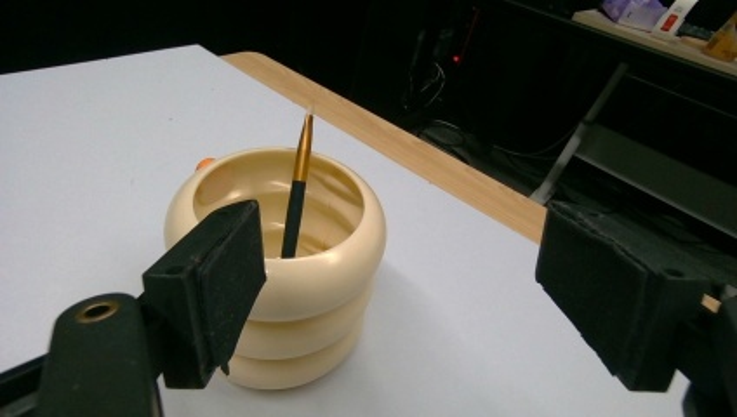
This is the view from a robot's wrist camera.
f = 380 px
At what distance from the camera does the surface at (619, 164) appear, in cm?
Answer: 141.9cm.
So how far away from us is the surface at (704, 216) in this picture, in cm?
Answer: Approximately 131.3cm.
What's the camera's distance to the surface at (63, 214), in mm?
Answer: Roughly 272mm.
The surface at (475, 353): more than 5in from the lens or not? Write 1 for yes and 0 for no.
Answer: 1
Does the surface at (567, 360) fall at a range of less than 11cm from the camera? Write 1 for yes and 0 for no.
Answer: 0
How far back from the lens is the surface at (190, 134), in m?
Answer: Approximately 0.370m.
